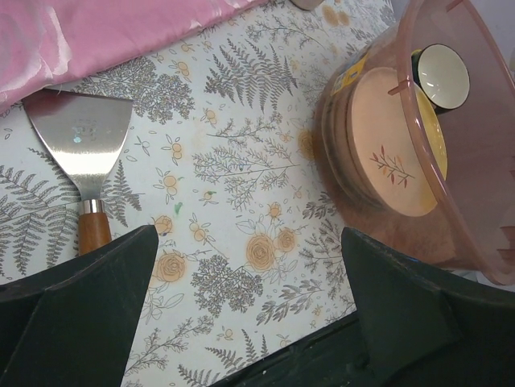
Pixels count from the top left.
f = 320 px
**With a gradient filter shading the lower part of the frame, which of the spatula @ (81,128) or the wooden handle @ (93,225) receives heavier shading?**
the wooden handle

**Sorting detections by x ascending, would the wooden handle @ (93,225) come before or after an object sitting exactly at the image centre?**
before

**To drag the wooden handle @ (93,225) toward the centre of the photo, which way should it be pulled, right or left?**
right

